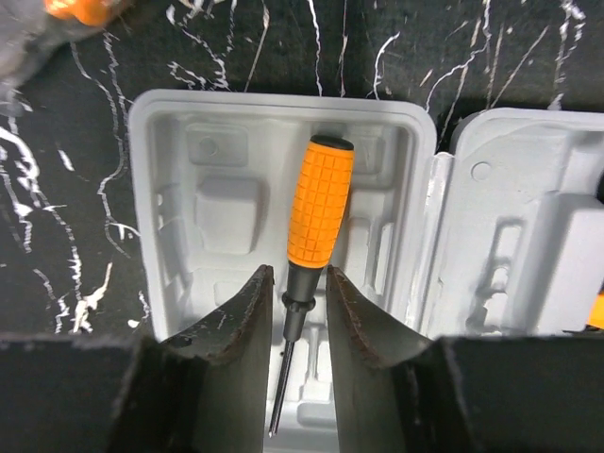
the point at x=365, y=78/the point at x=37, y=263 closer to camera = point at x=365, y=78
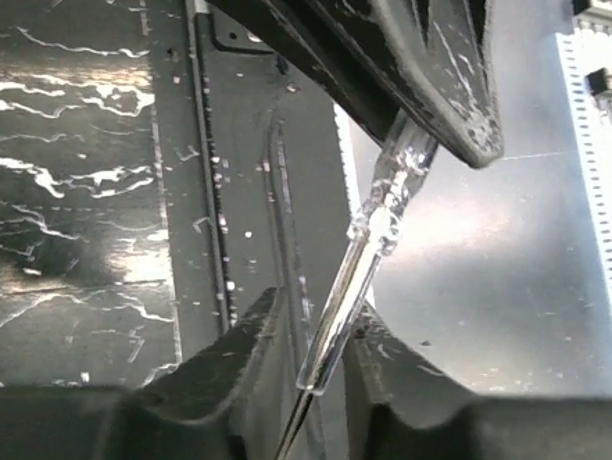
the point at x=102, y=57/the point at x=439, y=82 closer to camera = point at x=439, y=82
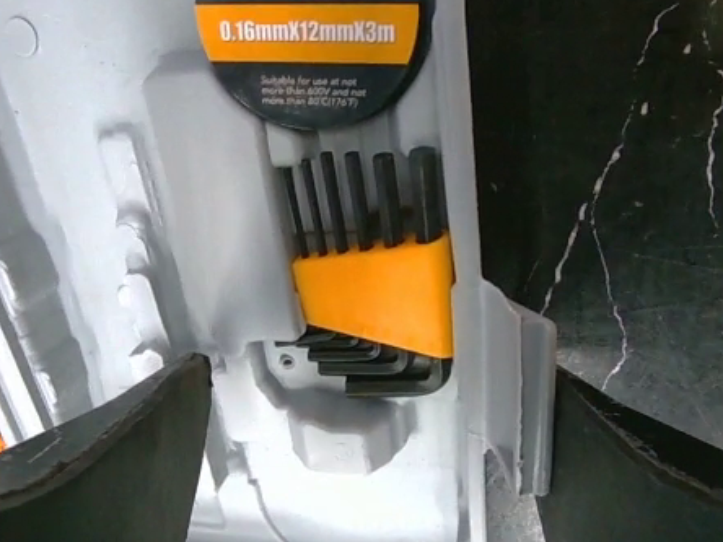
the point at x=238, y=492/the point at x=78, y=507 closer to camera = point at x=78, y=507
